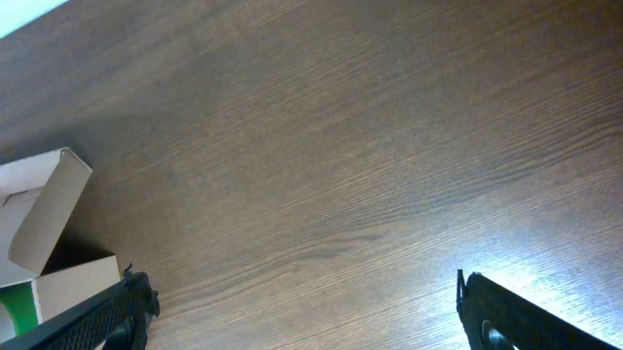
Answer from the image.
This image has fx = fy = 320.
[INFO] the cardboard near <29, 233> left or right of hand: Left
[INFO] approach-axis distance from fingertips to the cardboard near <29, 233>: 16.3 cm
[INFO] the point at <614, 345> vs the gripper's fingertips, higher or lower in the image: Lower
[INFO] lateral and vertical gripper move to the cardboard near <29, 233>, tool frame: 25.5 cm to the left, 9.7 cm down
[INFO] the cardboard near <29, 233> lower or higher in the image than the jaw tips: Higher
